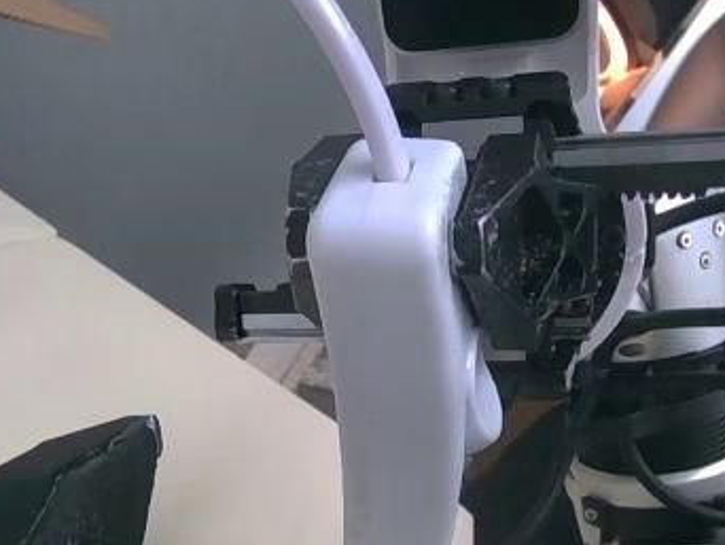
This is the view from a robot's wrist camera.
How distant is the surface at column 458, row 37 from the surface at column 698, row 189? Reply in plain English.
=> Just about 6.0cm.
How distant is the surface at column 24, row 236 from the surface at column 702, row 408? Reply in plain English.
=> Just about 52.8cm.
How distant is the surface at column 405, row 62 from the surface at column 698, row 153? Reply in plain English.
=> Just about 6.6cm.
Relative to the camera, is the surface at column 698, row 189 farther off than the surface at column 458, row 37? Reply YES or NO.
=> NO
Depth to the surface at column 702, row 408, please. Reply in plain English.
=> 27.5cm from the camera.
